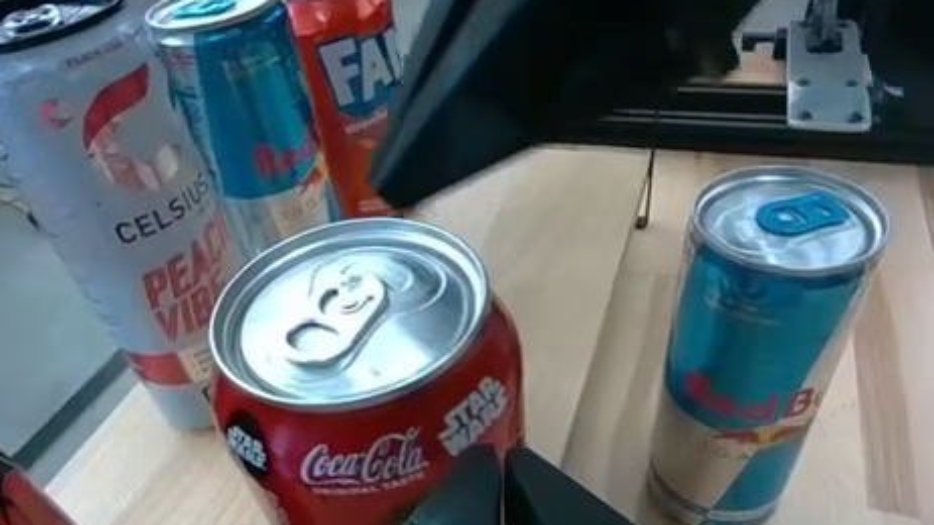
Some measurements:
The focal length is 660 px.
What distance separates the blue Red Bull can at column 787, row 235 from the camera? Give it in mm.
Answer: 181
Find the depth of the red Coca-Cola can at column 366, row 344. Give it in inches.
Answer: 4.6
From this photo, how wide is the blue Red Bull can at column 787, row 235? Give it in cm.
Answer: 5.0
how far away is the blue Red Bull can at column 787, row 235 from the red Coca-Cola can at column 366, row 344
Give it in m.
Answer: 0.131
